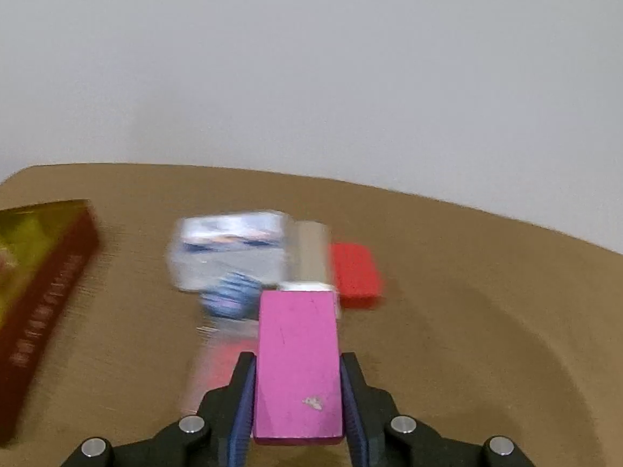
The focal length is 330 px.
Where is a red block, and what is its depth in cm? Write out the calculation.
Pixel: (356, 275)
Edges: (334, 278), (378, 270)
Apparent span = √((378 − 334)² + (278 − 270)²) = 45 px
True span ≈ 3.5 cm
Depth = focal length × true span ÷ apparent span = 330 × 3.5 ÷ 45 = 25.7 cm
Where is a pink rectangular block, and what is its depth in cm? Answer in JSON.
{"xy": [297, 364], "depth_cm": 10.9}
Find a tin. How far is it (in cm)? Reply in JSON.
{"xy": [49, 289], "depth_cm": 20.8}
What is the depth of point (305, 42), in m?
0.293
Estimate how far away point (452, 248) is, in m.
0.296
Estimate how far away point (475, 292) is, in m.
0.253
